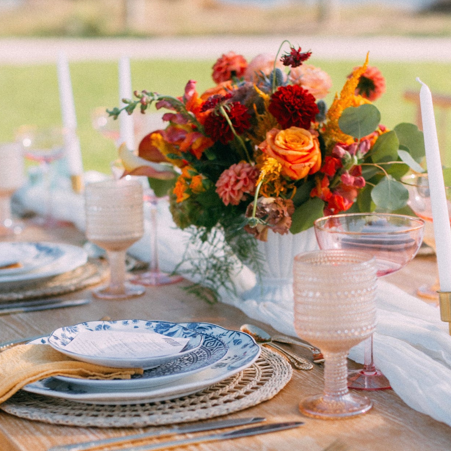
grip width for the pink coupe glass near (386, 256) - 0.1 m
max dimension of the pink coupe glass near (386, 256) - 0.2 m
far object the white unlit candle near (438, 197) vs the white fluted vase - the white fluted vase
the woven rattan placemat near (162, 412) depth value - 1.3 m
